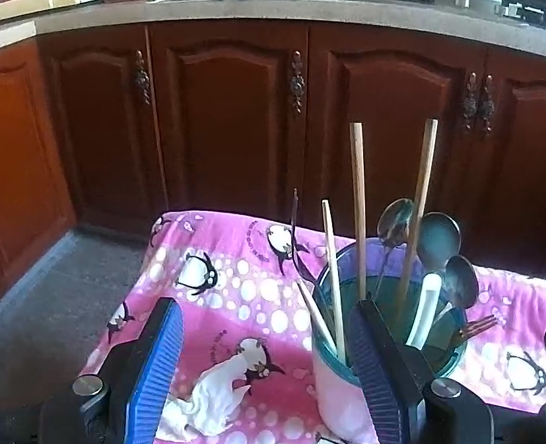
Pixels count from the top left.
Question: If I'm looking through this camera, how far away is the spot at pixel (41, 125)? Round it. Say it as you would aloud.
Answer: One hundred six centimetres

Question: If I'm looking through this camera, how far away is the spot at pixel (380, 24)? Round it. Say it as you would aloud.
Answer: Seventy-five centimetres

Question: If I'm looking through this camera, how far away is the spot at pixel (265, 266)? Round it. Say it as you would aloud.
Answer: Forty-five centimetres

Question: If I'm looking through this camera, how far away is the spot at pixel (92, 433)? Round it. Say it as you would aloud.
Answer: Seven centimetres

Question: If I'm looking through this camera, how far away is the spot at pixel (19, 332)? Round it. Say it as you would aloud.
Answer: One hundred centimetres

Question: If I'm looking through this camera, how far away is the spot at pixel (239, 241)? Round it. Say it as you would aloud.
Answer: Forty-seven centimetres

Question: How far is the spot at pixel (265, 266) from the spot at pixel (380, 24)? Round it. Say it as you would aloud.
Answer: Sixty centimetres

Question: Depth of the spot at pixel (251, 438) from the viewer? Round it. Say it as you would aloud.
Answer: Thirty-one centimetres

